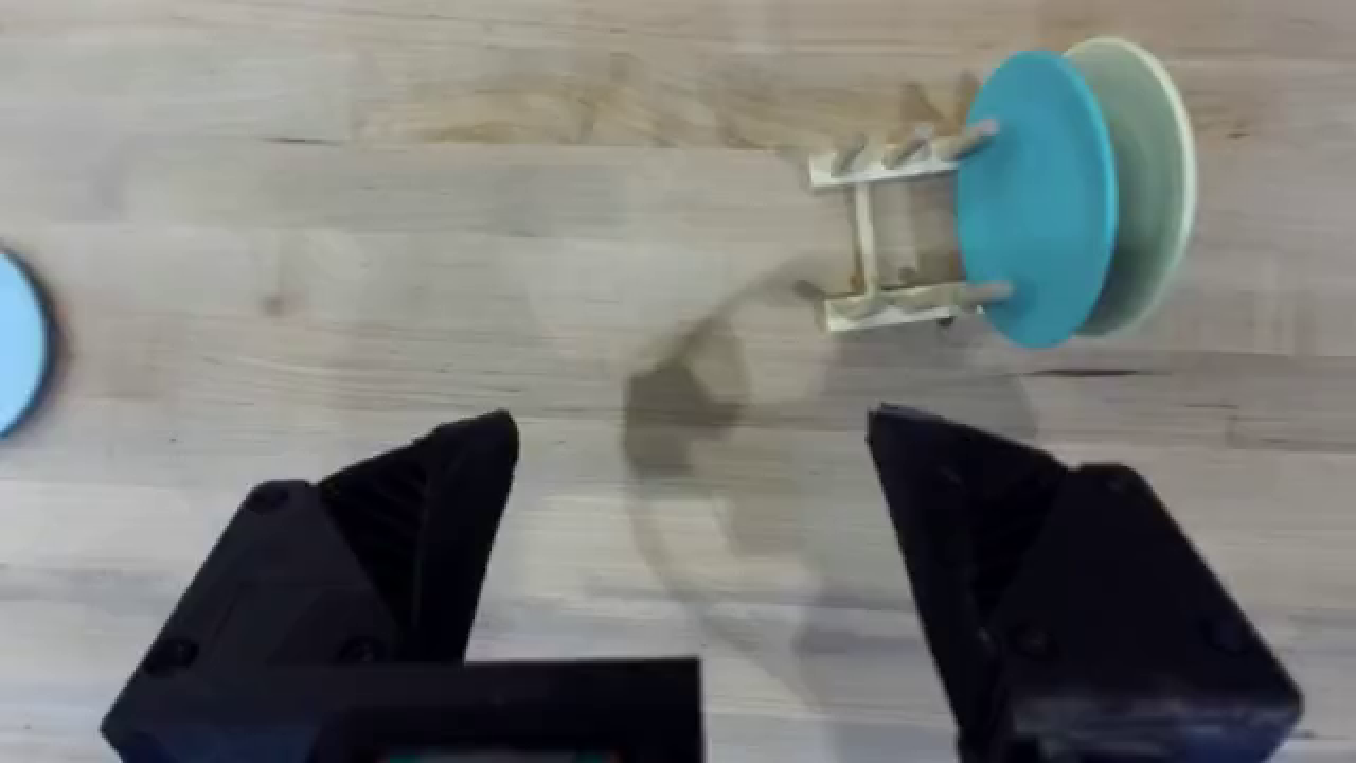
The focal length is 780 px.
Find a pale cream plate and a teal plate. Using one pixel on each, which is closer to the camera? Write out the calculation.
Pale cream plate: at (1147, 172), depth ≈ 26.6 cm
Teal plate: at (1035, 196), depth ≈ 30.0 cm
Compare the depths: 26.6 < 30.0
Closer to the camera: pale cream plate
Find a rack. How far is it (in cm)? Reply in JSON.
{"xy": [901, 234], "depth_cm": 37.3}
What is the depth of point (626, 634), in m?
0.393
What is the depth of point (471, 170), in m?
0.389
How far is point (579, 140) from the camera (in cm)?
38.5
